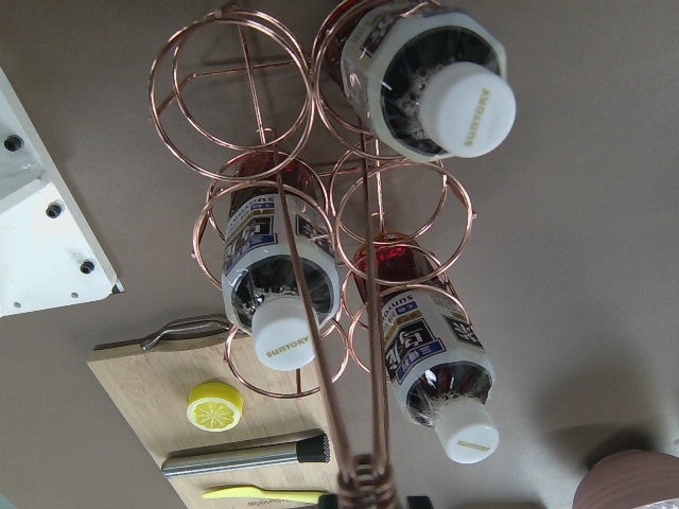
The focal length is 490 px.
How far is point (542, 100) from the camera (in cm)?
38.1
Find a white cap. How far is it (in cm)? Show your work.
Location: (468, 103)
Opposite edges: (429, 81), (505, 137)
Apparent size = sqrt((505 - 429)^2 + (137 - 81)^2) = 94 px
Real size: about 3.7 cm
Distance = focal length * real size / apparent size = 490 * 3.7 / 94 = 19.3 cm
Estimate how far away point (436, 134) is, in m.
0.199
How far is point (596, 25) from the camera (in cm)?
35.1
